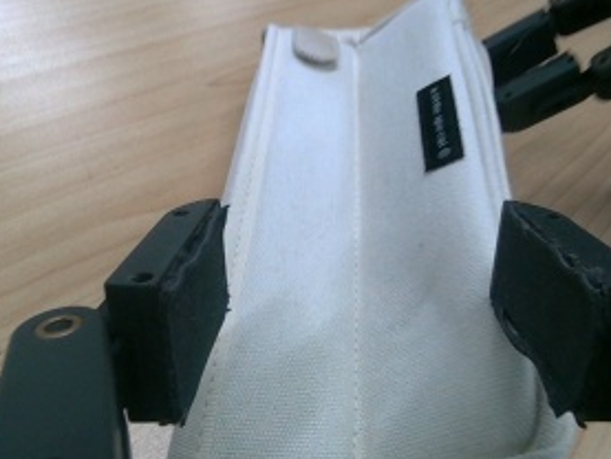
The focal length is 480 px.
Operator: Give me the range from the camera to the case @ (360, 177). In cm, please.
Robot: 19.7 centimeters.
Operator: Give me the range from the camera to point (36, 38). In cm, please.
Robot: 25.5 centimeters.
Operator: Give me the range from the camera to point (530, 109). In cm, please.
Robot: 19.5 centimeters.
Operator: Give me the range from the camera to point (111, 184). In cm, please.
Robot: 20.4 centimeters.
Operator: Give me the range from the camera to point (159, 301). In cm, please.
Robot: 7.4 centimeters.
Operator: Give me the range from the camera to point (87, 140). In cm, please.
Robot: 21.7 centimeters.
